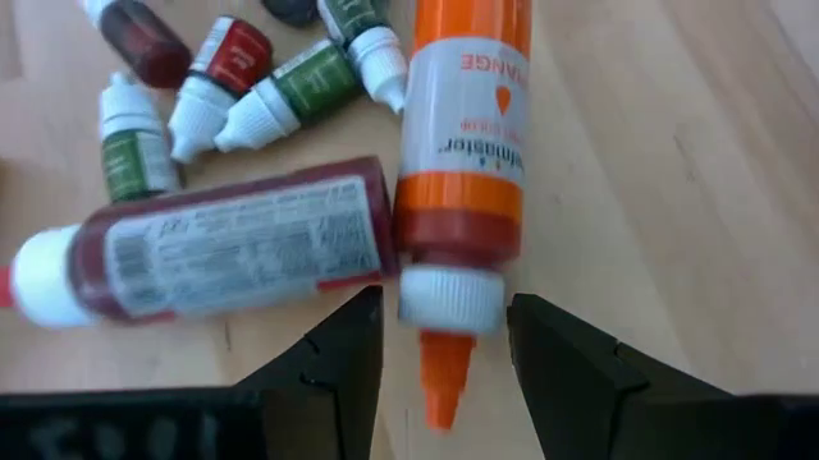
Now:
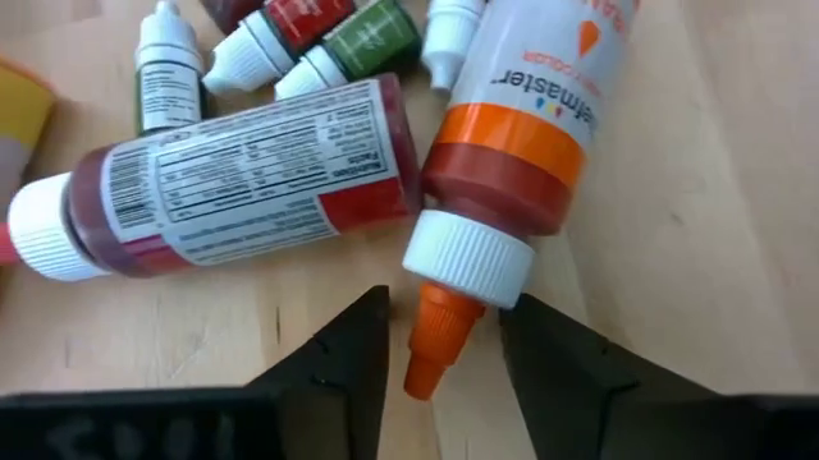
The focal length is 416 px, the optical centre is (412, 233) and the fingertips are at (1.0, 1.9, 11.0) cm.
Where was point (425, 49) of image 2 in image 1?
[368, 84]
